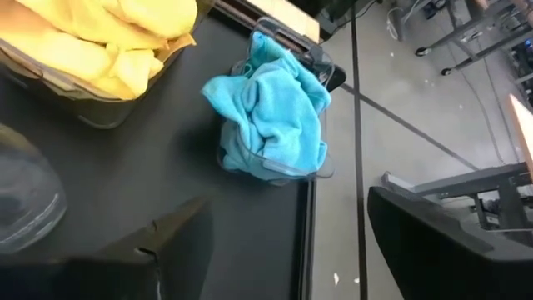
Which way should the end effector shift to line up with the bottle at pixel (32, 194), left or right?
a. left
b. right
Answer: a. left
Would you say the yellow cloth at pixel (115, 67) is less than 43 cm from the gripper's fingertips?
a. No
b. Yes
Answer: b. Yes
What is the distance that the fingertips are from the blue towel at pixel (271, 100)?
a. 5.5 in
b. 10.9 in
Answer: b. 10.9 in
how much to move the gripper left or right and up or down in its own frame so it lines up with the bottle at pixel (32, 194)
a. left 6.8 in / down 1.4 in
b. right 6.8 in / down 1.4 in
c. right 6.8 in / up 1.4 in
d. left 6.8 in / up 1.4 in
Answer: a. left 6.8 in / down 1.4 in
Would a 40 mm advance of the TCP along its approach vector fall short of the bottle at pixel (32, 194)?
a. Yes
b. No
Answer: a. Yes
